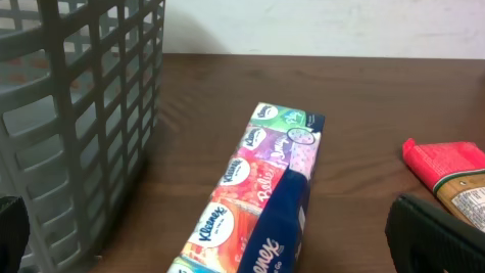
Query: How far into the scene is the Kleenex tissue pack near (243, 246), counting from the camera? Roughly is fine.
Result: 21 cm
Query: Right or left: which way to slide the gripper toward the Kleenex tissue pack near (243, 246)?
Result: right
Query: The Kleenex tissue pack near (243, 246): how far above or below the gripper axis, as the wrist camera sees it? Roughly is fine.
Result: down 10 cm
